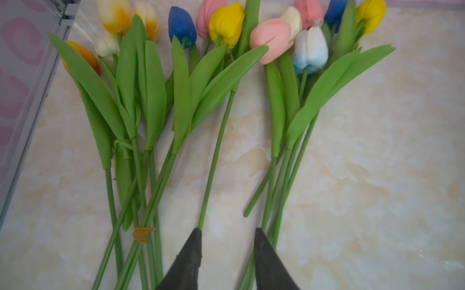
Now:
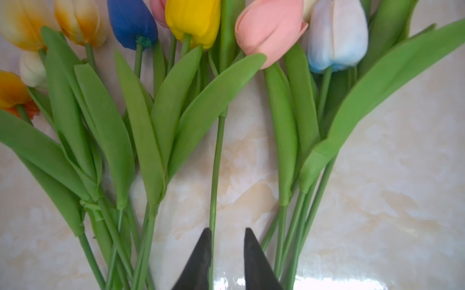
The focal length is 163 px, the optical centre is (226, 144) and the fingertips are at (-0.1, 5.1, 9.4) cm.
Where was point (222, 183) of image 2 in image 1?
[228, 145]
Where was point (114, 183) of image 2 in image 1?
[147, 130]
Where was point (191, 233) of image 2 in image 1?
[199, 181]
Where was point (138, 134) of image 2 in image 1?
[179, 87]
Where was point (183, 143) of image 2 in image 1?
[206, 103]
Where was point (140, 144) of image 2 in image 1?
[178, 95]
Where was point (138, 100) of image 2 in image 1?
[183, 67]
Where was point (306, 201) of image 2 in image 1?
[292, 157]
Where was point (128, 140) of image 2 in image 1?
[165, 98]
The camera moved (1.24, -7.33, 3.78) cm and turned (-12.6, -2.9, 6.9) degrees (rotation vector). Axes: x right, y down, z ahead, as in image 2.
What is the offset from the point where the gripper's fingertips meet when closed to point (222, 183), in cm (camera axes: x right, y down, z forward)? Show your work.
Same point in image 1: (228, 145)
Lens distortion: small
Corrected for the turn = (228, 145) rotated by (12.6, 2.9, -6.9) degrees = (234, 108)
Disparity in y = 108 - 183 = -75 px
Pixels from centre = 108 - 144 = -36 px
Depth = (focal length · move down - pixels from centre · move ahead) / disparity = (163 · (-7.33) - (-36) · 3.78) / (-75) = (-1194.79 - (-136.08)) / (-75) = -1058.71 / (-75) = 14.1 cm
Right of the camera ≈ -0.3 cm
Down from the camera ≈ 3.1 cm
Offset = (right, down, depth) - fingertips = (-0.3, 3.1, 14.1) - (-0.1, 5.1, 9.4) = (-0.2, -2.0, 4.7) cm
Is that point where the fingertips would close? no
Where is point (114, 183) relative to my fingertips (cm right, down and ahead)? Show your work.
Same point in image 1: (147, 130)
Lens distortion: small
Corrected for the turn = (147, 130) rotated by (12.6, 2.9, -6.9) degrees = (151, 103)
Disparity in y = 103 - 183 = -80 px
Pixels from centre = 103 - 144 = -41 px
Depth = (focal length · move down - pixels from centre · move ahead) / disparity = (163 · (-7.33) - (-41) · 3.78) / (-80) = (-1194.79 - (-154.98)) / (-80) = -1039.81 / (-80) = 13.0 cm
Right of the camera ≈ -8.9 cm
Down from the camera ≈ 2.9 cm
Offset = (right, down, depth) - fingertips = (-8.9, 2.9, 13.0) - (-0.1, 5.1, 9.4) = (-8.8, -2.2, 3.6) cm
Is that point where the fingertips would close? no
